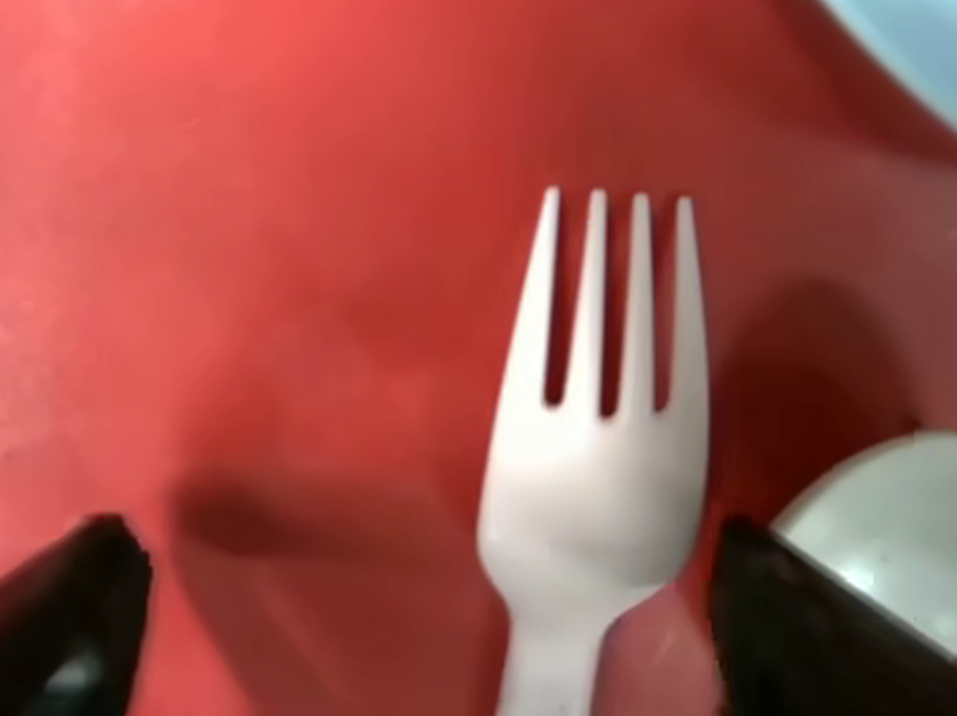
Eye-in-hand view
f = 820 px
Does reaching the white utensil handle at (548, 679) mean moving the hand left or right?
right
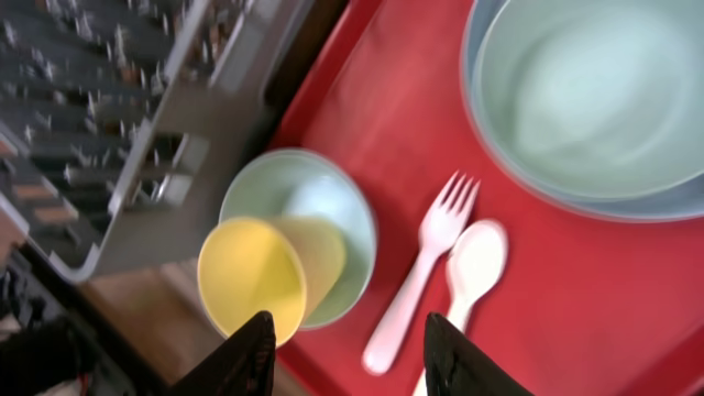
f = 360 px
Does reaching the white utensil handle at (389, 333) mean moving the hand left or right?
right
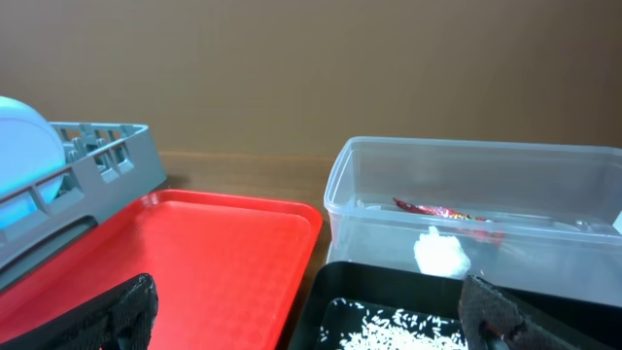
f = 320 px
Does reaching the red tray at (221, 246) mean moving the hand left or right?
left
